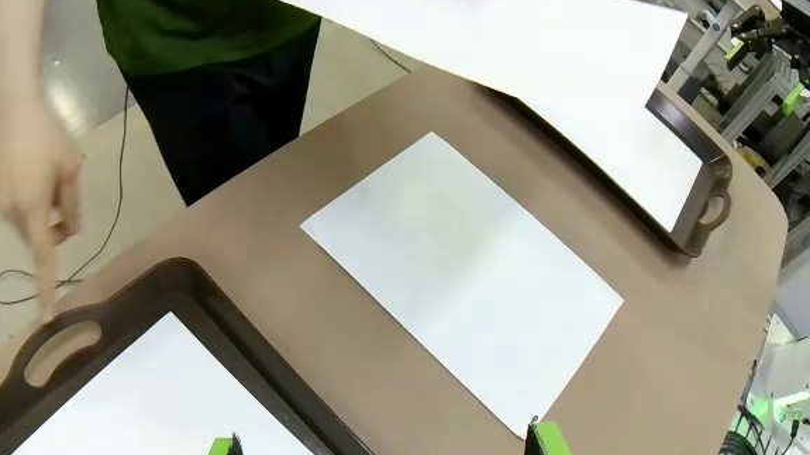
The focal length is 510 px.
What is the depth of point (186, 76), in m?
0.578
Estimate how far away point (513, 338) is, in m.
0.477
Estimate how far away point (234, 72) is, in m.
0.613
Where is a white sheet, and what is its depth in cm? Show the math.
Position in the image: (510, 312)
Opposite edges: (369, 174), (574, 371)
Size in pixels = sqrt((574 - 369)^2 + (371 - 174)^2) = 284 px
Actual size: about 29.5 cm
Distance from the camera = focal length * actual size / size in pixels = 510 * 29.5 / 284 = 53.0 cm
